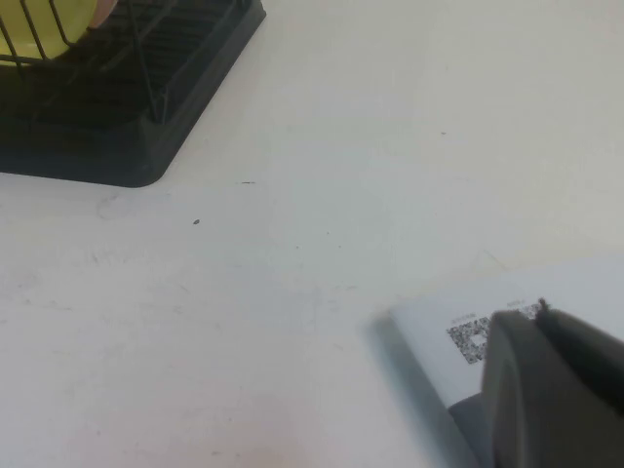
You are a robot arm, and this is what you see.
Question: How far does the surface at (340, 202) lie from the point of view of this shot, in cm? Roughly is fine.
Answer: 35

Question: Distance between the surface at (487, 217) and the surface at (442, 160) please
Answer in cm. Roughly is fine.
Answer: 6

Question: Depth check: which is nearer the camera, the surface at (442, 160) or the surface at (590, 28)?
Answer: surface at (442, 160)

